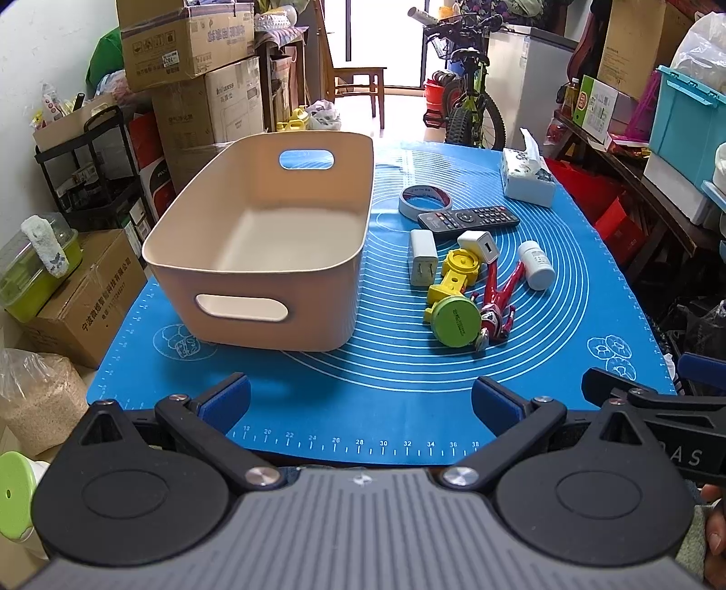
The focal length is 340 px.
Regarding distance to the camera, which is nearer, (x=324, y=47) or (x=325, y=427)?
(x=325, y=427)

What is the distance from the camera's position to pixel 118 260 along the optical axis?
846mm

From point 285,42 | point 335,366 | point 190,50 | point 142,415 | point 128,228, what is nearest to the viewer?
point 142,415

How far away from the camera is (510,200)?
1.760 ft

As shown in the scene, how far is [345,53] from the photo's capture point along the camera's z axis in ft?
8.384

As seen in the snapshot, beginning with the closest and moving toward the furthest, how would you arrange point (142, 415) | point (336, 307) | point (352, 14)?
point (142, 415) → point (336, 307) → point (352, 14)

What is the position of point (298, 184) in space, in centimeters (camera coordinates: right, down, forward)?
(-9.8, -16.7, 47.8)

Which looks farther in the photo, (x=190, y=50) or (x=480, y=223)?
(x=190, y=50)

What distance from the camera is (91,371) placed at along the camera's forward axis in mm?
751

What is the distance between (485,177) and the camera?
1.959ft

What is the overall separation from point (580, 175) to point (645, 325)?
35.92 inches

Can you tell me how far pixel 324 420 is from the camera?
27.3 cm

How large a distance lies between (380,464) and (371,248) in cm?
27.2

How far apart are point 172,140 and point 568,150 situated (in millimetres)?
1538

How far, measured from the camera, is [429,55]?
255.5 cm

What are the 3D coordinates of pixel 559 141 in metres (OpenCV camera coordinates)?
(0.830, -0.662, 1.161)

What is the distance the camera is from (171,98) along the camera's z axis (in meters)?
0.826

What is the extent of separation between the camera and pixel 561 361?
1.022 feet

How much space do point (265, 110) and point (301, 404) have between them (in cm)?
136.5

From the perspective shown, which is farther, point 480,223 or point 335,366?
point 480,223

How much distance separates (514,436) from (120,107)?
129.1cm

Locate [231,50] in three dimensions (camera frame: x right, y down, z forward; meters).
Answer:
(-0.450, -0.833, 0.855)

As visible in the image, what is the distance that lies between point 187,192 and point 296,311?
0.197m
